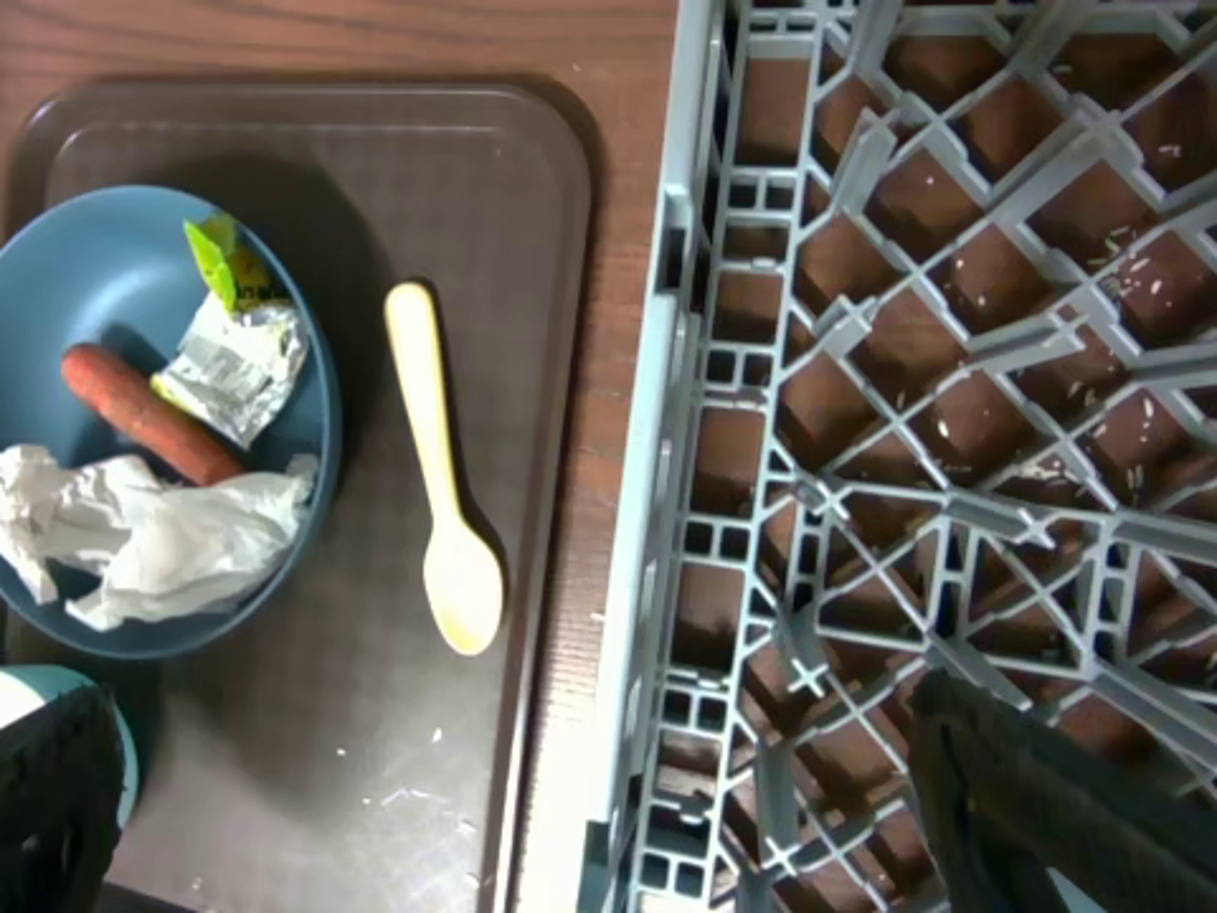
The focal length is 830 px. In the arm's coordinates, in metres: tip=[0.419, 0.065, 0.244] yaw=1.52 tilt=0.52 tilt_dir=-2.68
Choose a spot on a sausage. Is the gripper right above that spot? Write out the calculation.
Sausage: at (105, 381)
Where the gripper would land: (643, 579)
Offset right in the picture ~ -0.251 m
Offset up in the picture ~ 0.071 m
Picture right, in the arm's axes = (cos(yaw), sin(yaw)) = (cos(1.52), sin(1.52)) = (0.051, 0.999)
Picture up, in the arm's axes = (-sin(yaw), cos(yaw)) = (-0.999, 0.051)
Move = offset right * picture right + offset up * picture up = -0.251 * (0.051, 0.999) + 0.071 * (-0.999, 0.051) = (-0.084, -0.247) m
Target = tip + move = (0.419, 0.065) + (-0.084, -0.247) = (0.335, -0.182) m
Length of the move = sqrt((-0.084)**2 + (-0.247)**2) = 0.261 m
Lined up (within 0.02 m)? 0.261 >= 0.02, so no
